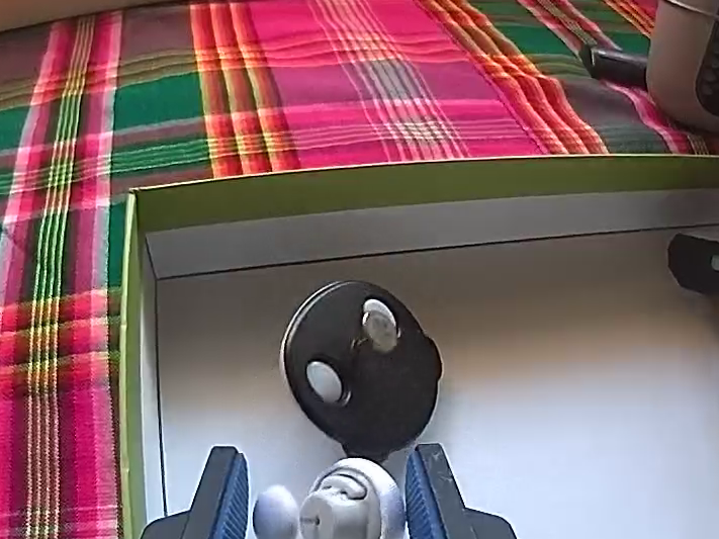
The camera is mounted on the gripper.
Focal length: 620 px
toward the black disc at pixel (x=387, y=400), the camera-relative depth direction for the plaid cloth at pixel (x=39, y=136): closer
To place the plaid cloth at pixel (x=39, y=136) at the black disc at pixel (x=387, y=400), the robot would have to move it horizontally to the right in the image.
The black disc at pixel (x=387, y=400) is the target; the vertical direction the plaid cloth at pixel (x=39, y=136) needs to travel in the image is down.
